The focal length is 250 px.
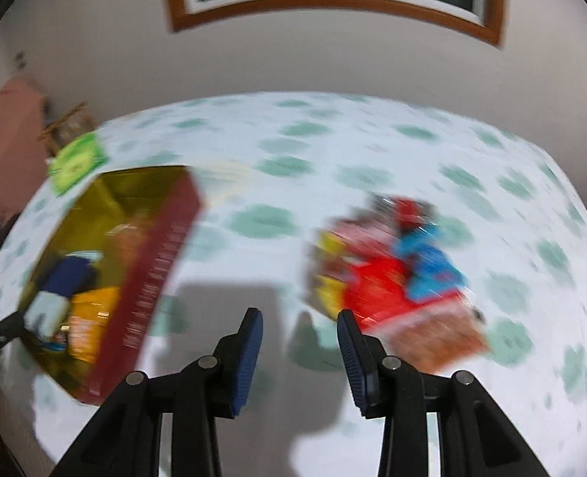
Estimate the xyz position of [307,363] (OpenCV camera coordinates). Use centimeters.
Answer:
(0.9, 8.7, 16.0)

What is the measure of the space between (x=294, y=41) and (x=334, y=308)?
1137 mm

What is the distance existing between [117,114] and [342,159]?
5.572 feet

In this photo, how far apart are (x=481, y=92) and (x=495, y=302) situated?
119.2 cm

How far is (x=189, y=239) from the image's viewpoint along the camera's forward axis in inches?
9.26

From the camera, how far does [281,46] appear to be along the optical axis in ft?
2.850

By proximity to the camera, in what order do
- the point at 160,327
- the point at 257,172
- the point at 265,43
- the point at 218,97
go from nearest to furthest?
the point at 160,327 < the point at 257,172 < the point at 218,97 < the point at 265,43

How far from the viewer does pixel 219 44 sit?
0.880 metres

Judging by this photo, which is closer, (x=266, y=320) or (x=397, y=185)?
(x=266, y=320)

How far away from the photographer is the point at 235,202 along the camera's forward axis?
264 mm

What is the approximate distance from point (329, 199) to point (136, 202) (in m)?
0.242

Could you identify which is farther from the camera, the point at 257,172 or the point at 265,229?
the point at 257,172

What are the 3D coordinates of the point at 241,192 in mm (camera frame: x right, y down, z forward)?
(-58, -52, 274)

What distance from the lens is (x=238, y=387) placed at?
0.063 m

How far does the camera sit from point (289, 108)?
41.4cm

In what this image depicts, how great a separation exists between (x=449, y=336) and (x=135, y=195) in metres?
0.366

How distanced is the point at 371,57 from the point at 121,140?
99.3 centimetres

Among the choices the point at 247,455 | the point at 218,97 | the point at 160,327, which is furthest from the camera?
the point at 218,97

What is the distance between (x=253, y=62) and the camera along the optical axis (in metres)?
0.947

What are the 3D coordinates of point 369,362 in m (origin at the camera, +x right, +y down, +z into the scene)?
(0.025, 0.042, 0.074)

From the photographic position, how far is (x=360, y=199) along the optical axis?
25.6 cm

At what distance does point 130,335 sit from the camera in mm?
149

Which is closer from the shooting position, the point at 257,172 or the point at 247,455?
the point at 247,455
